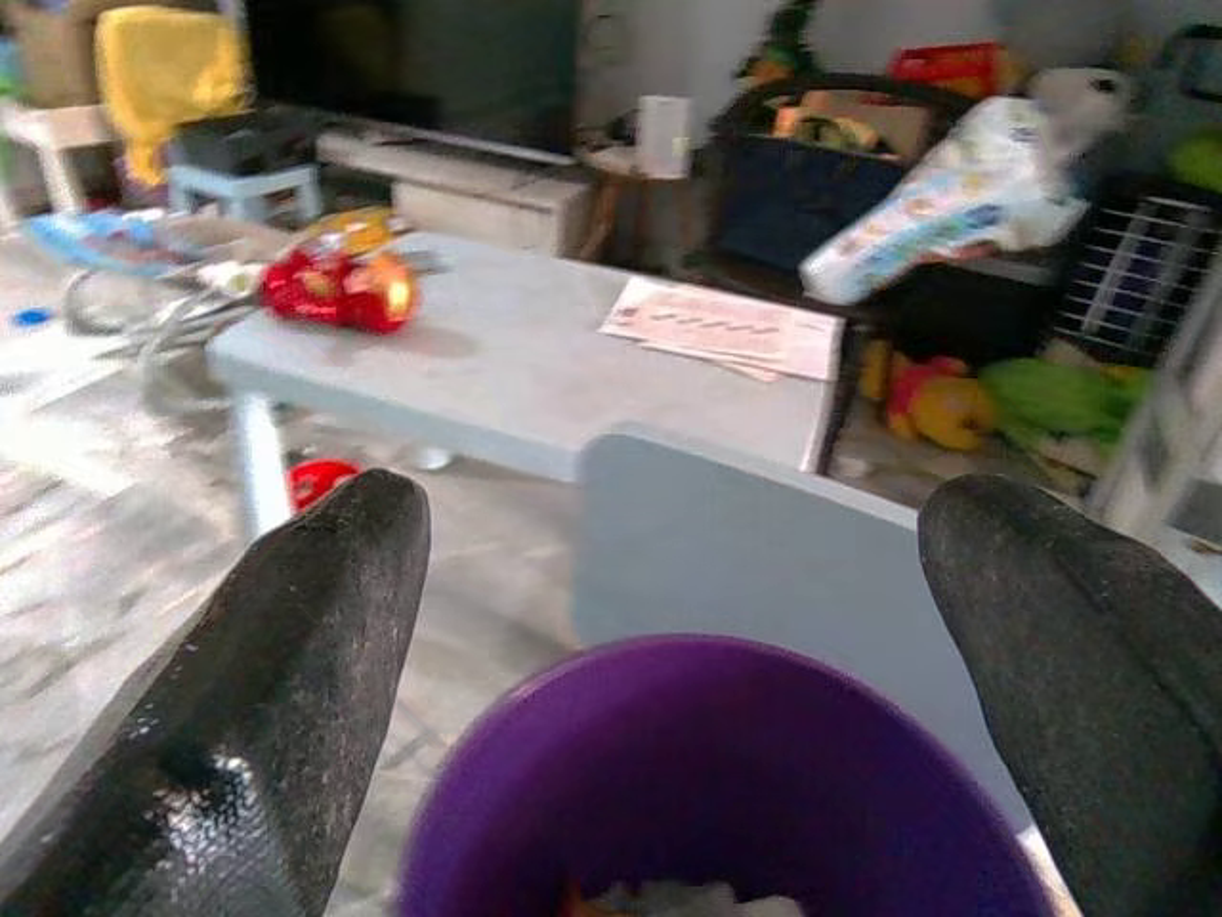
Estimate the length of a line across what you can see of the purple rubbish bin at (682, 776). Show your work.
Actual size ≈ 26.1 cm
Edge pixels: (440, 776), (967, 776)
Size in pixels = 967 − 440 = 527 px
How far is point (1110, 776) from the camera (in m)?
0.068
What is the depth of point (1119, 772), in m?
0.066
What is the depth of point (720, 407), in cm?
93.2
